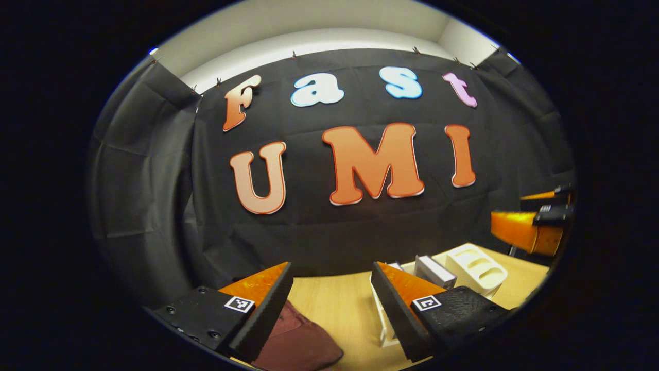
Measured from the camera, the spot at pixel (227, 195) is 69 centimeters away.
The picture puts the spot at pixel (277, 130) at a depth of 64 centimeters.
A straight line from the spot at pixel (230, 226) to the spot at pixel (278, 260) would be 31 centimeters long.
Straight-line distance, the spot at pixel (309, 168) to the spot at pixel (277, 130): 24 centimeters.
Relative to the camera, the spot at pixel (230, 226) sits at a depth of 70 centimeters.
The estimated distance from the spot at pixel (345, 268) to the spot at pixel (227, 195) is 69 centimeters.
